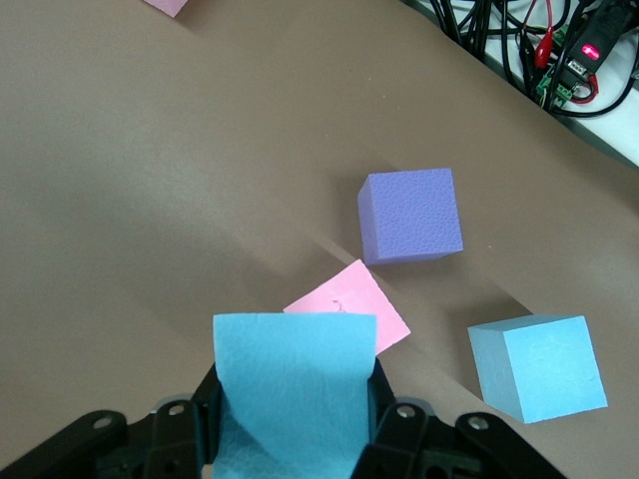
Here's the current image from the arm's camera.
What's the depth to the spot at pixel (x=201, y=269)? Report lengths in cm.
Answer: 31.6 cm
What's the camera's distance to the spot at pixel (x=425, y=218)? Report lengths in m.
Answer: 0.269 m
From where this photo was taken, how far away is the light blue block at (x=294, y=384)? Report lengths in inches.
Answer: 5.2 in
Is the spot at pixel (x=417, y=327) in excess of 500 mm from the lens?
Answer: no
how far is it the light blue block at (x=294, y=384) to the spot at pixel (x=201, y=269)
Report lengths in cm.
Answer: 20.5 cm
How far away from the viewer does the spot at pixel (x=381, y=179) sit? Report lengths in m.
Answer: 0.272 m
